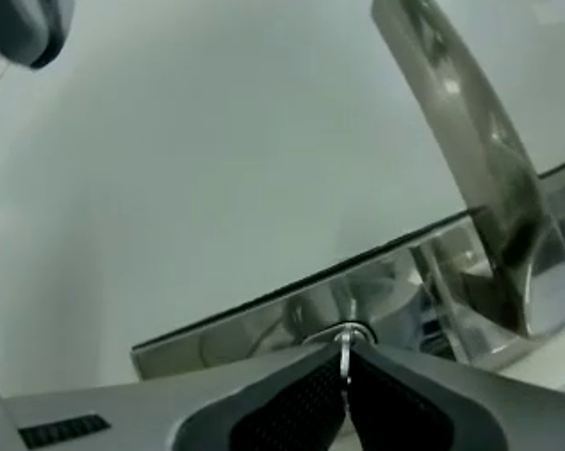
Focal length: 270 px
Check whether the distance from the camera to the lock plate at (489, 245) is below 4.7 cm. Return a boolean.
false

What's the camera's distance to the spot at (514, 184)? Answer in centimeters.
5.5 cm

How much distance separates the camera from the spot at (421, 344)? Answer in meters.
0.107 m

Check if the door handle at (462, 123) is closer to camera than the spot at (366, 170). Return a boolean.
true

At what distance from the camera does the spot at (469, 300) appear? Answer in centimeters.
9.9 cm

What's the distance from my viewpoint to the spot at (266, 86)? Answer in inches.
6.1 in

